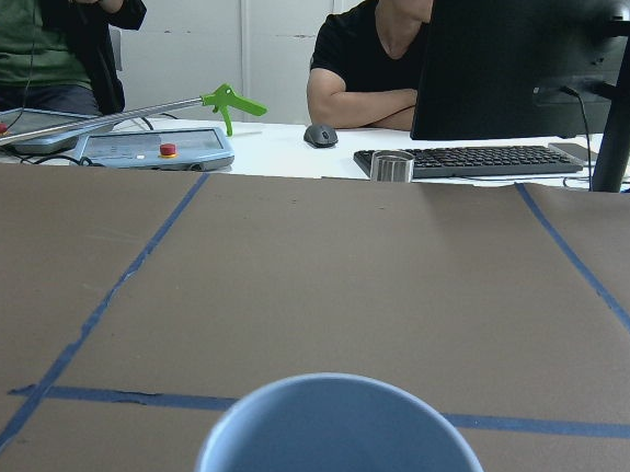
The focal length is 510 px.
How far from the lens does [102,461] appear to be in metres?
0.260

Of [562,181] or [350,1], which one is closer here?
[562,181]

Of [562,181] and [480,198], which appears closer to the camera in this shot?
[480,198]

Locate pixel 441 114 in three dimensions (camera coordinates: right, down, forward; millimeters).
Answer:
(173, -168, 701)

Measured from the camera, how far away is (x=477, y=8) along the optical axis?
641 mm

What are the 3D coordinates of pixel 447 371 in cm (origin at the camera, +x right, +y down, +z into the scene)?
(8.7, 8.9, 33.3)

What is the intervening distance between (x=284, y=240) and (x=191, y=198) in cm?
15.0

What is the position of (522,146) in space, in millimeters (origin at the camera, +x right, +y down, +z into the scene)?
(460, -200, 1135)

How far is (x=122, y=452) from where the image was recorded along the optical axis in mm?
265

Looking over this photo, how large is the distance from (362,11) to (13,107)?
106.5 centimetres

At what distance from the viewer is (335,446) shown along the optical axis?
180mm

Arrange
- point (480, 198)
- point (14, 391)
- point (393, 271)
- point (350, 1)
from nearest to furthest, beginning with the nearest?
point (14, 391), point (393, 271), point (480, 198), point (350, 1)

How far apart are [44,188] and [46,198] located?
3.5cm

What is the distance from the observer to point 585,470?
26.7 centimetres

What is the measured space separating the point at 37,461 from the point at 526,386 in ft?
0.935

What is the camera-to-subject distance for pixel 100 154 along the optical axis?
950 millimetres

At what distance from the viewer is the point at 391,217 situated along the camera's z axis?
55.4 centimetres

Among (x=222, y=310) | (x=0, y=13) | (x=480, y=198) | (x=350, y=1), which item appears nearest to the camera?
(x=222, y=310)

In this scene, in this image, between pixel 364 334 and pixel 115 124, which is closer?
pixel 364 334

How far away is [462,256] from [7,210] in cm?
47.6

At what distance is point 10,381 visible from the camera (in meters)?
0.308

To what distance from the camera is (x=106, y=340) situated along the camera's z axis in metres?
0.349

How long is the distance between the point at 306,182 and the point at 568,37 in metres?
0.410
